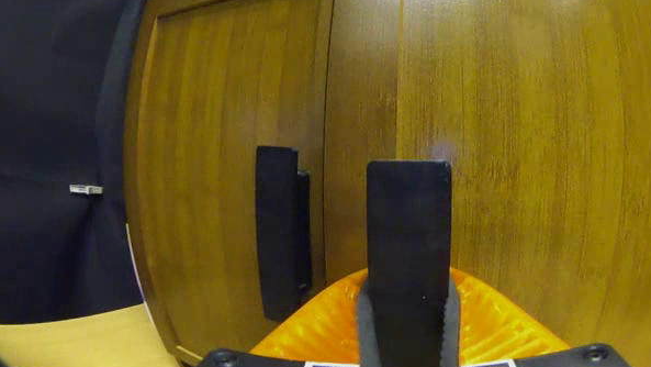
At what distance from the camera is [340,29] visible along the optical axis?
16.0cm

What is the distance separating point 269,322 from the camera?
29.9 cm

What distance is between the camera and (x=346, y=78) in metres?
0.163

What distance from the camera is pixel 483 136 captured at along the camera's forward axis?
0.493 ft

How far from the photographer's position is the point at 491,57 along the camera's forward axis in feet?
0.469

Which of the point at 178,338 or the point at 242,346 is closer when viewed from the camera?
the point at 242,346

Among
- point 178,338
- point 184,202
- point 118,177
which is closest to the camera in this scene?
point 184,202

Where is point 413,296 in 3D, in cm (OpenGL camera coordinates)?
(2.7, -4.4, -11.2)

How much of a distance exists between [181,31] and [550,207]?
0.354 m

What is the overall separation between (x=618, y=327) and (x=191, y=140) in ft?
1.182

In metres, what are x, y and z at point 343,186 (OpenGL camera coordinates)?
(0.008, -0.002, -0.171)

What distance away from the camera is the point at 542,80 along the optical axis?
13.7cm

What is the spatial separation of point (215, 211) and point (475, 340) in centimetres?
25.6

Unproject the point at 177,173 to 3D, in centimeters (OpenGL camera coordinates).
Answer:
(-14.3, 0.5, -32.1)

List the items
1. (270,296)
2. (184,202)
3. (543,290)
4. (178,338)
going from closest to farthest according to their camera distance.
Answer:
(543,290)
(270,296)
(184,202)
(178,338)

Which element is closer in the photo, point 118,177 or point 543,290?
point 543,290

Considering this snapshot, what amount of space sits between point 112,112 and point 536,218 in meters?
1.085

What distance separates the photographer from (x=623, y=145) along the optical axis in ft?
0.417

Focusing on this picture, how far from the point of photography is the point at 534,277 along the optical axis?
0.151 metres

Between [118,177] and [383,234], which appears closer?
[383,234]

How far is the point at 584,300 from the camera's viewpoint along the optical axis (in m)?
0.144

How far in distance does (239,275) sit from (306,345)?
222 mm

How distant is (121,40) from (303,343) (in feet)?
3.732
